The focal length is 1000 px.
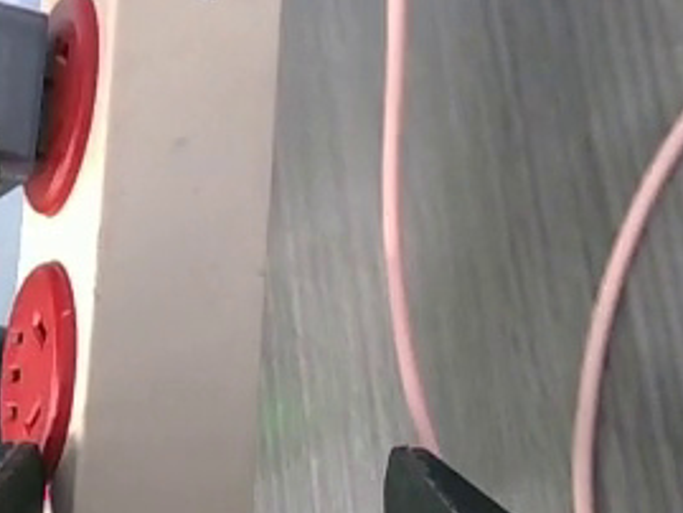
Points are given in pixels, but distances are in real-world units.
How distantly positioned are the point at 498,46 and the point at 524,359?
0.062m

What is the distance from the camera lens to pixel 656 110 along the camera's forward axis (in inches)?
6.66

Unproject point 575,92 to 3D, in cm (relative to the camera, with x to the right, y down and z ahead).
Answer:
(4.1, -2.9, 18.5)

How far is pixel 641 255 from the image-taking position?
168 millimetres

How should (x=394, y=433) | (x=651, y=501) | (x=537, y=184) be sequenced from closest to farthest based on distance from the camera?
(x=651, y=501) < (x=537, y=184) < (x=394, y=433)

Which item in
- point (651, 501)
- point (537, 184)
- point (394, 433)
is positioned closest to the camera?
point (651, 501)

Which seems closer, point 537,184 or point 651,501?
point 651,501

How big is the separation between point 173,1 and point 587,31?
0.264 feet

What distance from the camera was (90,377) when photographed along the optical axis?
5.02 inches

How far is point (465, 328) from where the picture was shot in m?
0.201

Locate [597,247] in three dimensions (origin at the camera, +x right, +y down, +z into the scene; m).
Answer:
(0.043, -0.001, 0.175)

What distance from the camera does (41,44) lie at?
0.157 meters

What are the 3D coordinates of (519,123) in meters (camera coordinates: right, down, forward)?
(0.033, -0.025, 0.196)

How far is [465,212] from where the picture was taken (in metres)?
0.205

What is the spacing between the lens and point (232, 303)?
136 millimetres

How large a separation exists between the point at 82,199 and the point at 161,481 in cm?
4.1

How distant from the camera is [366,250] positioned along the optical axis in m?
0.233

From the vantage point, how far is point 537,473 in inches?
7.09

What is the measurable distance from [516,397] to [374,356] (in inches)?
1.80

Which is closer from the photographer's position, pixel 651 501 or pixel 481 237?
pixel 651 501

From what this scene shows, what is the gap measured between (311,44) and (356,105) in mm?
31

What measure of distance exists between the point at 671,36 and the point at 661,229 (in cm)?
3.1

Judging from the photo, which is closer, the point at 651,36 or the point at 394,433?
the point at 651,36
